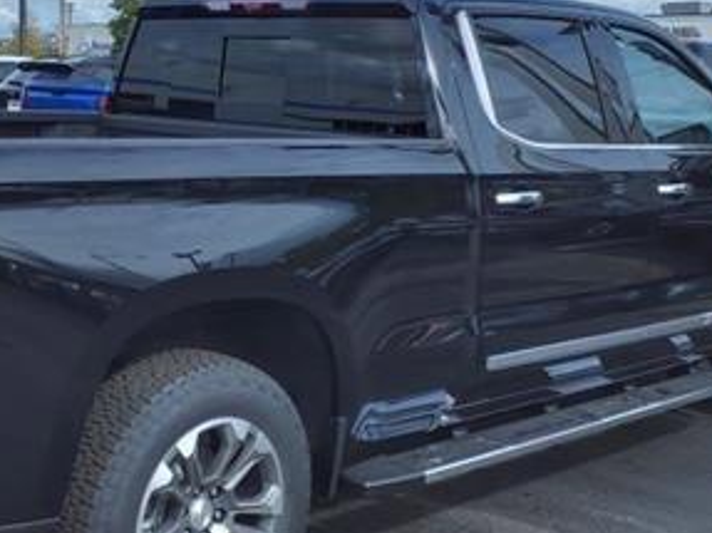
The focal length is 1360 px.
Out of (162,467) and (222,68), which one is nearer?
(162,467)

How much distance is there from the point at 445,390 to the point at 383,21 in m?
1.27

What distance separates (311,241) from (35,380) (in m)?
0.94

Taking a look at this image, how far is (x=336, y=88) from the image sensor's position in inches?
189

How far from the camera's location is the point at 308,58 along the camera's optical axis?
4.92 m

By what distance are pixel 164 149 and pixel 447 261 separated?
116 centimetres

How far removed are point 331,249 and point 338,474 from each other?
71cm

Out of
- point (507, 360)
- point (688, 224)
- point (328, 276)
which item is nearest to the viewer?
point (328, 276)

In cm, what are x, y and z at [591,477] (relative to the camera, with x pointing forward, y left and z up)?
(557, -91, -82)

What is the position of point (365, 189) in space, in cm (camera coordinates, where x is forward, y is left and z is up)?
(398, -3, 22)

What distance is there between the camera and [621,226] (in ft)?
16.6

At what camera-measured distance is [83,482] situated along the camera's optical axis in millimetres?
3382

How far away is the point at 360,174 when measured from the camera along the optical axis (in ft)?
13.0

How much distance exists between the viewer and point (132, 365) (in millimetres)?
3561

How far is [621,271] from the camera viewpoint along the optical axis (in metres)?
5.09

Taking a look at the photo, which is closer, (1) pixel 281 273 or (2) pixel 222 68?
(1) pixel 281 273

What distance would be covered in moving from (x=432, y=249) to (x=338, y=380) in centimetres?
51

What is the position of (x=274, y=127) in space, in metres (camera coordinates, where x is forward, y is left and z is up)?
(4.98, 0.30, 0.51)

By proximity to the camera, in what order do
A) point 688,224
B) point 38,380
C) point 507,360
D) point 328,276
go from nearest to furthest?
1. point 38,380
2. point 328,276
3. point 507,360
4. point 688,224

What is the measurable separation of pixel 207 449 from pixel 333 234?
0.71 metres

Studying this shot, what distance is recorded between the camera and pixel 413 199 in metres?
4.13

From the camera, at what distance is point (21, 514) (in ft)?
10.8

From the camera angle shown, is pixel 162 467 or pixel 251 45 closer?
pixel 162 467
